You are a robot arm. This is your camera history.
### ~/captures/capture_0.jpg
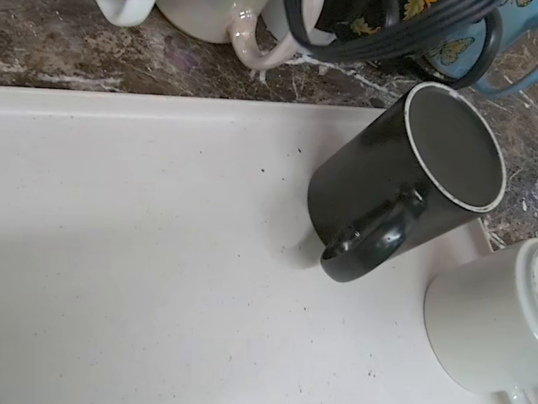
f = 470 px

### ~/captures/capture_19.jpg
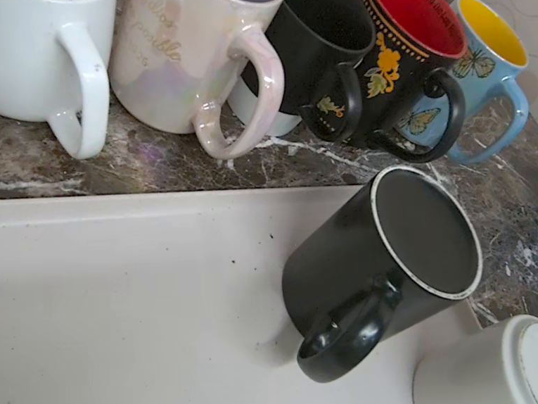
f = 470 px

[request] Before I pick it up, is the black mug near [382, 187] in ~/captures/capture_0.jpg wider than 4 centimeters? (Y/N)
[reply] Y
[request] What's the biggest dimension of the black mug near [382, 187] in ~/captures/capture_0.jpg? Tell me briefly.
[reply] 12.4 centimeters end to end.
